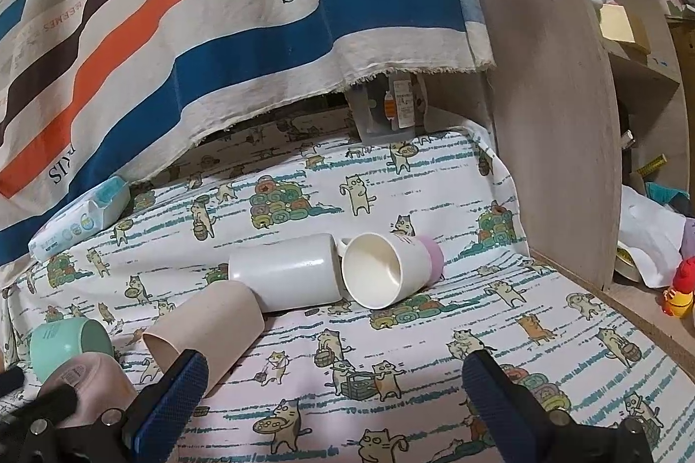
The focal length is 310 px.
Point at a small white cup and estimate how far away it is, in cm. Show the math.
Location: (290, 274)
Edges: (242, 283), (338, 266)
Span in pixels = √((338 − 242)² + (283 − 266)²) = 97 px
Actual span ≈ 10.0 cm
Distance from the camera = focal length × actual span ÷ span in pixels = 310 × 10.0 ÷ 97 = 32.0 cm
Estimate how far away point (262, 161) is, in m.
0.43
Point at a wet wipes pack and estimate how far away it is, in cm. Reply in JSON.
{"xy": [101, 204], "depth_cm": 34.7}
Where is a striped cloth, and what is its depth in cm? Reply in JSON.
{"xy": [104, 89], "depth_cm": 30.4}
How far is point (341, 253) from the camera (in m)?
0.34
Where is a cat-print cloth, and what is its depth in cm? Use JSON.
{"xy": [342, 449], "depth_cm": 16.9}
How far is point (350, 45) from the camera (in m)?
0.25
